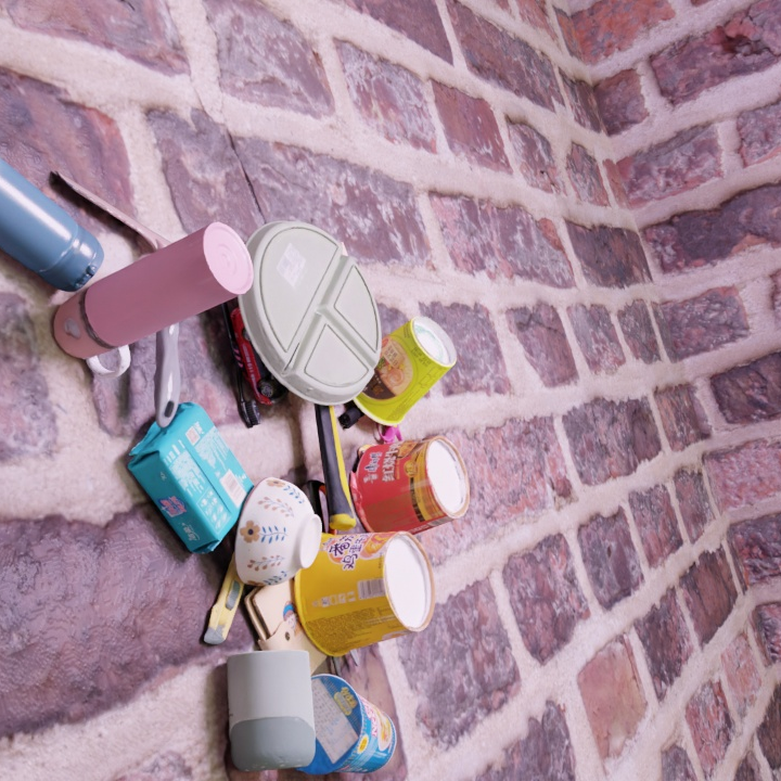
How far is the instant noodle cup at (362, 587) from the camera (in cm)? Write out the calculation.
Edges: (292, 594), (434, 594)
True size across the line of sight ~ 15.6 cm
Size in the image = 434 - 292 = 142 px
Focal length ~ 1000 px
Distance from the camera = focal length * true size / size in the image = 1000 * 15.6 / 142 = 109.9 cm
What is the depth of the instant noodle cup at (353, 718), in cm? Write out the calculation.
Edges: (330, 674), (330, 773)
True size across the line of sight ~ 10.5 cm
Size in the image = 773 - 674 = 99 px
Distance from the camera = focal length * true size / size in the image = 1000 * 10.5 / 99 = 106.1 cm
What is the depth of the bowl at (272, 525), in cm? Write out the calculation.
Edges: (273, 477), (273, 584)
True size across the line of sight ~ 11.1 cm
Size in the image = 584 - 477 = 107 px
Distance from the camera = focal length * true size / size in the image = 1000 * 11.1 / 107 = 103.7 cm
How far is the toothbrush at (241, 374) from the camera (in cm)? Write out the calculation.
Edges: (225, 303), (253, 427)
True size across the line of sight ~ 14.1 cm
Size in the image = sqrt((253 - 225)**2 + (427 - 303)**2) = 127 px
Distance from the camera = focal length * true size / size in the image = 1000 * 14.1 / 127 = 111.0 cm
